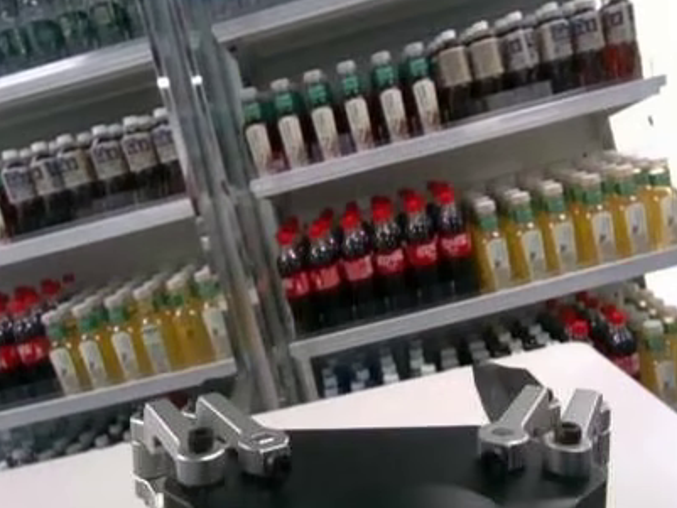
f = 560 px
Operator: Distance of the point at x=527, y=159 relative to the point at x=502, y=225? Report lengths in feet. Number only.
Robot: 1.2
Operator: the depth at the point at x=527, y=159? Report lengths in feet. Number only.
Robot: 4.8
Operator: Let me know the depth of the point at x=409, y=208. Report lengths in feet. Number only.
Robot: 3.9
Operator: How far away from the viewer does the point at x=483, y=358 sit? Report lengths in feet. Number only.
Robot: 4.1
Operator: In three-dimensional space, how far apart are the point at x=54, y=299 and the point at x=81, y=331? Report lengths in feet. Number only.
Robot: 0.6
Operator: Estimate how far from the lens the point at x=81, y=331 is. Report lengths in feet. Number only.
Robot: 4.1
